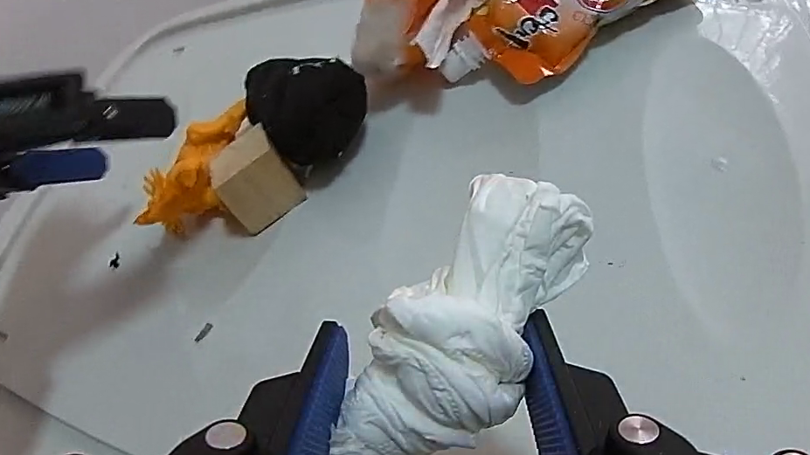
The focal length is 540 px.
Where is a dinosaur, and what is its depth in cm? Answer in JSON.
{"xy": [183, 182], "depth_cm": 25.8}
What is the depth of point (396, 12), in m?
0.24
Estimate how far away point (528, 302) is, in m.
0.11
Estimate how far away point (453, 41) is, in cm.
26.5
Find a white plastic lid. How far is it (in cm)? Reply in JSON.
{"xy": [778, 209], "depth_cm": 18.8}
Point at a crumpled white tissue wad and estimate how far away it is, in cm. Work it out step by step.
Location: (481, 322)
Opposite edges: (371, 328), (524, 384)
Apparent size = sqrt((524 - 371)^2 + (384 - 328)^2) = 163 px
Actual size: about 3.3 cm
Depth = focal length * actual size / apparent size = 540 * 3.3 / 163 = 10.9 cm
